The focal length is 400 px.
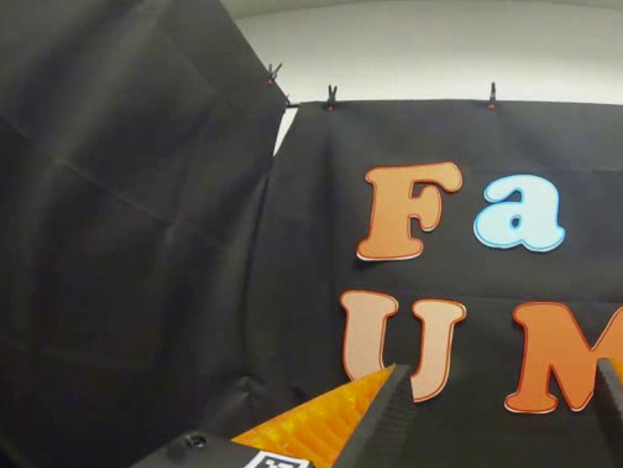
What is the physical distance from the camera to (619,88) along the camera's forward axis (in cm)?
124.8

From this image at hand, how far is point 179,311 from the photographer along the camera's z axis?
823 mm

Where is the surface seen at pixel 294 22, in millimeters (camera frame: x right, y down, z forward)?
(-259, -1567, 2360)

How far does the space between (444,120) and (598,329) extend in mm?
724

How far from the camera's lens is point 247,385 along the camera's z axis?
0.92m

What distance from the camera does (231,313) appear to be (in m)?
0.94

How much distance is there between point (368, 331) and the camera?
33.87 inches

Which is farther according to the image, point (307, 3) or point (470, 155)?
point (307, 3)

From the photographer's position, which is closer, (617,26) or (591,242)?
(591,242)

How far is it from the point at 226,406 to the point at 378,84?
1.75 meters

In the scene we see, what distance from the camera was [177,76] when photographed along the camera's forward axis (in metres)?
0.82

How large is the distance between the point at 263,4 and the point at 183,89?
7.249 feet

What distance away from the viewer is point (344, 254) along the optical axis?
3.137ft

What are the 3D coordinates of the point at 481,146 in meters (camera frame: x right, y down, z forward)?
(0.416, -0.248, 0.884)

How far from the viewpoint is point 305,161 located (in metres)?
1.11

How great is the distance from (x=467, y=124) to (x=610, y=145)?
38.3 cm

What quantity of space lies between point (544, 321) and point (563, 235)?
0.22 meters

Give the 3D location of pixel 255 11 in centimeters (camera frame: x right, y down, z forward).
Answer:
(-62.5, -181.2, 257.9)

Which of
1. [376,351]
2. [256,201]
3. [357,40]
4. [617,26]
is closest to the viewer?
[376,351]

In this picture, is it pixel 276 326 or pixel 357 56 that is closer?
pixel 276 326

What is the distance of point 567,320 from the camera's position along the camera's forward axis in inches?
25.29

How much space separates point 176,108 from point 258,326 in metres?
0.59

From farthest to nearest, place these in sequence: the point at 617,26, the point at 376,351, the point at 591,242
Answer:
the point at 617,26 → the point at 376,351 → the point at 591,242
